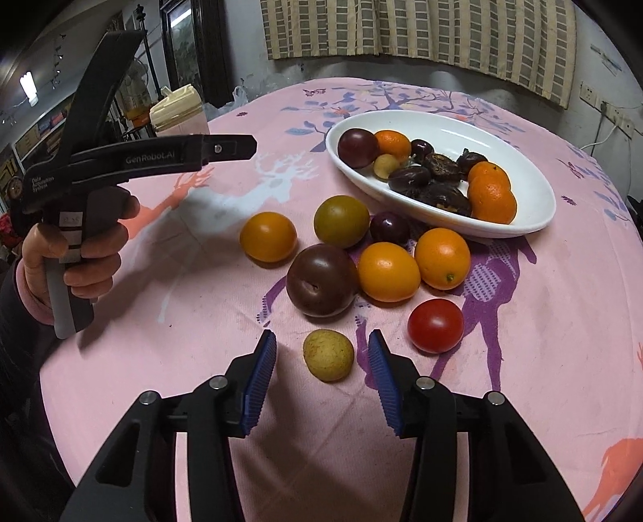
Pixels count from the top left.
- Because of the red tomato at (437,327), which side of the frame is the safe lane, left or right?
- Left.
- Does nudging the red tomato at (437,327) on its left side, as the camera sees it, move it farther or closer, relative to the small yellowish fruit at (328,354)?
- Farther.
